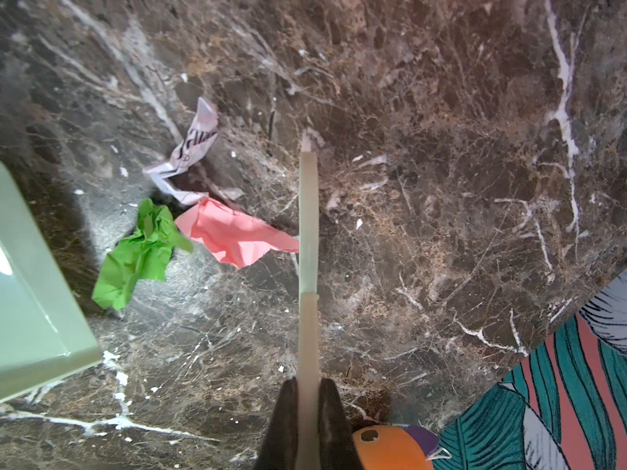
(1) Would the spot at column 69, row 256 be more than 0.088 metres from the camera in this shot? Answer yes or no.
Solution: yes
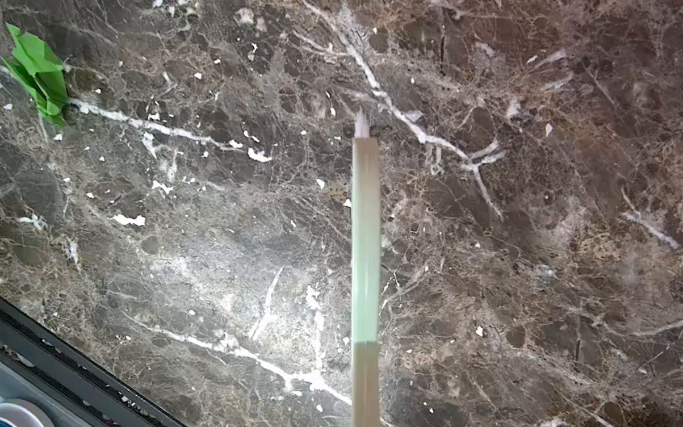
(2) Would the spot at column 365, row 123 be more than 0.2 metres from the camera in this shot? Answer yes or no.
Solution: yes
